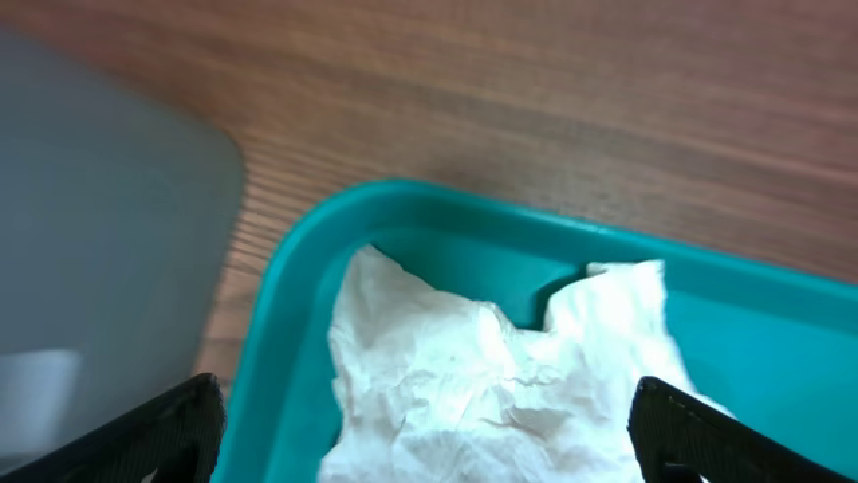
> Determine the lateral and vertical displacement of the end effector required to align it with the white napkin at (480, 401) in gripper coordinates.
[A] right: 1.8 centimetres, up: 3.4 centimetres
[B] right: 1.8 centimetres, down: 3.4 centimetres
B
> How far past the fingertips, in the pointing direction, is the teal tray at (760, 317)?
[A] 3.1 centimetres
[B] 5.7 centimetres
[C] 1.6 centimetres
B
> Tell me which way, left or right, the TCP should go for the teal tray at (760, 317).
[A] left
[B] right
B
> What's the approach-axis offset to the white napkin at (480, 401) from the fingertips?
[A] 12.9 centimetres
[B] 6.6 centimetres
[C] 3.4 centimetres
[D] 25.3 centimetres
C
